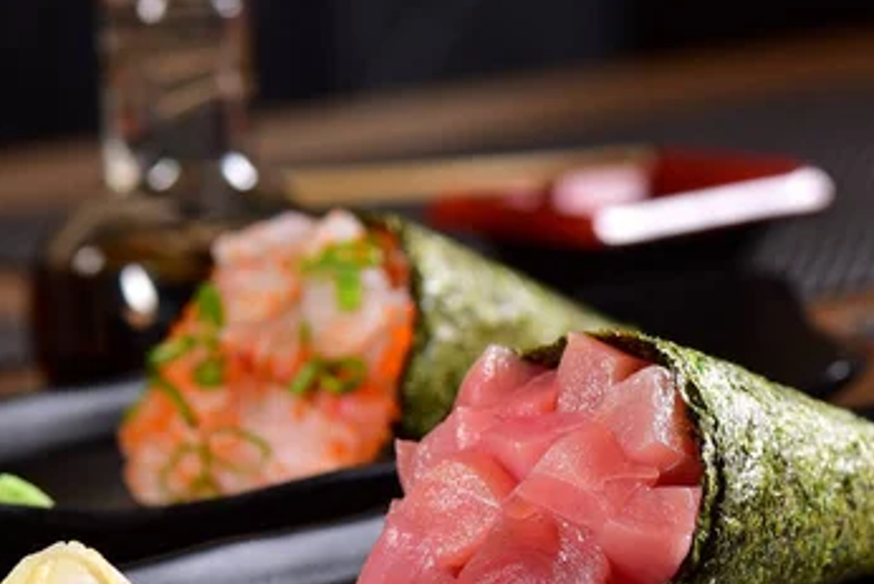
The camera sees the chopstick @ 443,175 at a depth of 47.3 in.
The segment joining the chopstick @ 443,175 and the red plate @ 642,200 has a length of 8.1 in.
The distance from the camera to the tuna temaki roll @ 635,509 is 23.8 in.
